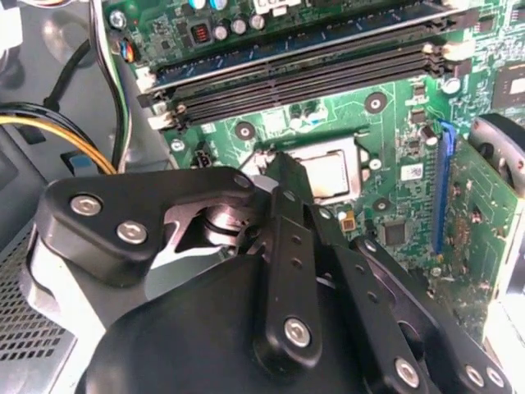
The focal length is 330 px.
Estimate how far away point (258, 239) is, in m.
0.105
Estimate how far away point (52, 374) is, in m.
0.112
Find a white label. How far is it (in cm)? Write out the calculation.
Pixel: (411, 172)
Endpoints: (400, 174), (422, 171)
Size in the image = √((422 - 400)² + (174 - 171)²) = 22 px
True size ≈ 1.3 cm
Distance from the camera = focal length × true size / size in the image = 330 × 1.3 / 22 = 19.5 cm
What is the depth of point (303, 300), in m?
0.074
